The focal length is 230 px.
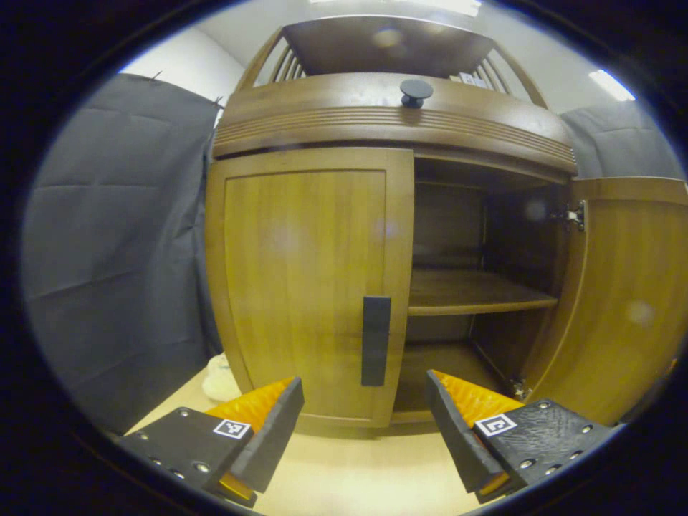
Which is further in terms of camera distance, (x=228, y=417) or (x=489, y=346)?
(x=489, y=346)

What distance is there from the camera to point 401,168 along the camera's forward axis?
25.1 cm

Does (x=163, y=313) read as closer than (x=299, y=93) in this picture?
No

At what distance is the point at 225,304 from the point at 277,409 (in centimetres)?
24.1

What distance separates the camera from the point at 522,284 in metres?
0.388

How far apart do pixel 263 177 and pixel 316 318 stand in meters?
0.218

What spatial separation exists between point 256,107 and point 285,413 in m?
0.402

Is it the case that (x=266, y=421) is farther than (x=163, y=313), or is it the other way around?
(x=163, y=313)

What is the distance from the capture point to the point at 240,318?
0.296 m

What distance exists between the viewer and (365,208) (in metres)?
0.262

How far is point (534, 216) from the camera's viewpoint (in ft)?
1.174

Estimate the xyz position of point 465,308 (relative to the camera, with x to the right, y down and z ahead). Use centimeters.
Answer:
(17.0, 8.0, 28.2)

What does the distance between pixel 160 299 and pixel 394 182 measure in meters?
1.038

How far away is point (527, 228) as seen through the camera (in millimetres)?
391

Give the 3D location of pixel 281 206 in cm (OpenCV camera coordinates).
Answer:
(-7.7, -7.1, 26.8)

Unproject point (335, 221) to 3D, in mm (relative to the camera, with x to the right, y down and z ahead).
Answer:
(-11, -48, 266)

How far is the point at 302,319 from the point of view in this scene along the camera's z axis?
28.9 centimetres

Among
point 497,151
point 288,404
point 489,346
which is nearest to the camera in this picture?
point 288,404

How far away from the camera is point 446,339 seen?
665 mm

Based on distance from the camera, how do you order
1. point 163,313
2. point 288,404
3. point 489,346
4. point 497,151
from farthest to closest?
point 163,313 > point 489,346 > point 497,151 > point 288,404

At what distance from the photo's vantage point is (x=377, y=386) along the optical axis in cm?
30.2

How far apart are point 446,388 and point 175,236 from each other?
115.3 centimetres

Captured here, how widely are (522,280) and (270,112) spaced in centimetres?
60.6
